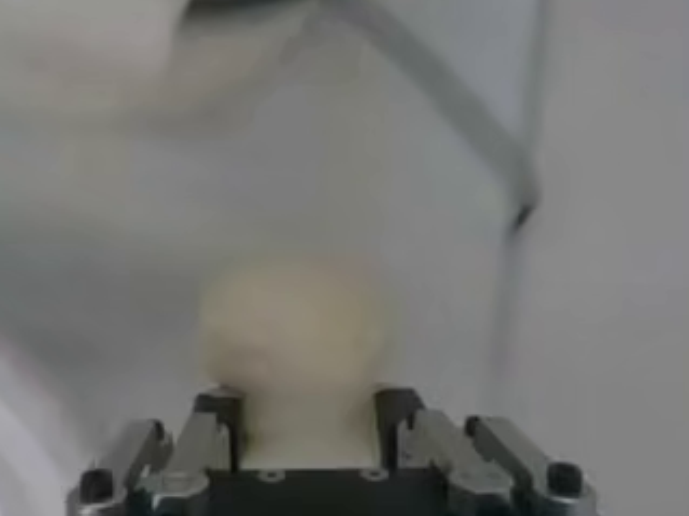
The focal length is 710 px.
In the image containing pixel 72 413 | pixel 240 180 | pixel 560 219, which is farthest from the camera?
pixel 560 219

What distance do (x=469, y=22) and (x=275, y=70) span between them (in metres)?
0.142

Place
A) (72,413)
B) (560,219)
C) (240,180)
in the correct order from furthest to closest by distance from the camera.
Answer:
(560,219) > (240,180) > (72,413)

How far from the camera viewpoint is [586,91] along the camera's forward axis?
1.630 feet

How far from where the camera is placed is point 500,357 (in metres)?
0.442

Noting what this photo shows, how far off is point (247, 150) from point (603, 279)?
24.6 cm

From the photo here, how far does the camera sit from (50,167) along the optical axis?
13.89 inches

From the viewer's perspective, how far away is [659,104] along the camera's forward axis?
20.38 inches

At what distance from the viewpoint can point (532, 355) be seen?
0.451 metres

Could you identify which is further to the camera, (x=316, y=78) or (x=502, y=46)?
(x=502, y=46)

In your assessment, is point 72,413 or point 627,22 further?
point 627,22

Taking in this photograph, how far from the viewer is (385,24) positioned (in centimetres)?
44.3

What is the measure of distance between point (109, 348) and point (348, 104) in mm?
198

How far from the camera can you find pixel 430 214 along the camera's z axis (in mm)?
437

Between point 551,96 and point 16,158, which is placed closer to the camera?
point 16,158

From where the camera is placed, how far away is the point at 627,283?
1.584 ft

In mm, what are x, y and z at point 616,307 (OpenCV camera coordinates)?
(173, 32, 478)

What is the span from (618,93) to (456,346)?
21.9cm

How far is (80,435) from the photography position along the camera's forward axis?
0.336 m

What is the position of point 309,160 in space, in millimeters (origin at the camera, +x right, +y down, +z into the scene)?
(-21, -56, 411)

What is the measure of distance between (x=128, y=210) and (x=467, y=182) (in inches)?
8.21

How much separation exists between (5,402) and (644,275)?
39.7cm

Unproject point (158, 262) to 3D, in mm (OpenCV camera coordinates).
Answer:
(-99, 2, 369)
